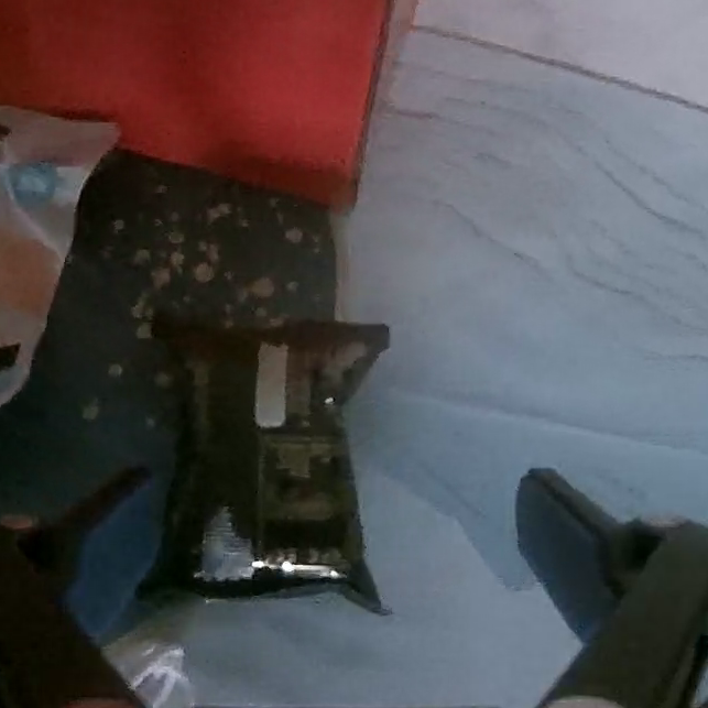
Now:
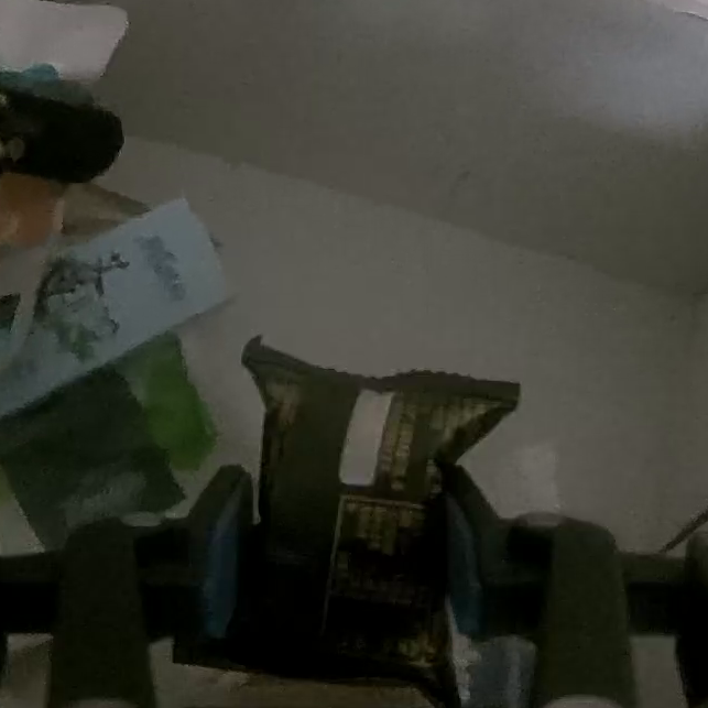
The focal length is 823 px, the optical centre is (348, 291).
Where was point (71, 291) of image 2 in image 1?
out of view
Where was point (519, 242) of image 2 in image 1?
out of view
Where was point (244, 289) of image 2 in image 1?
out of view
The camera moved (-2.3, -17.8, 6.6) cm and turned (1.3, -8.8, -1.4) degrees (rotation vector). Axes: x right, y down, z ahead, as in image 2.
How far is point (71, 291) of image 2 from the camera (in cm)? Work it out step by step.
Match in image 1: out of view, so can't triangulate
Depth by eye ≈ 19.3 cm
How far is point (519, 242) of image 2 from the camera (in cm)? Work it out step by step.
Match in image 1: out of view, so can't triangulate
Depth by eye ≈ 28.5 cm
